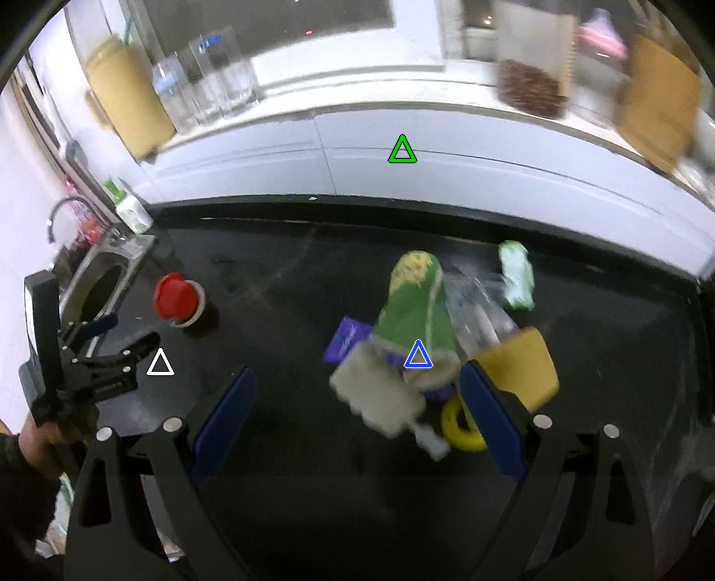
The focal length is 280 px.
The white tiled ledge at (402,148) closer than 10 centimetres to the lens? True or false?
false

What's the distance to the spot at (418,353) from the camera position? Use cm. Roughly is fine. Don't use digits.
twenty centimetres

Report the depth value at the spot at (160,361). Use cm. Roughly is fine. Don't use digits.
thirty-one centimetres

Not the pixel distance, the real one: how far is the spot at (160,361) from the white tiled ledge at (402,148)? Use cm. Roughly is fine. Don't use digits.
forty-three centimetres

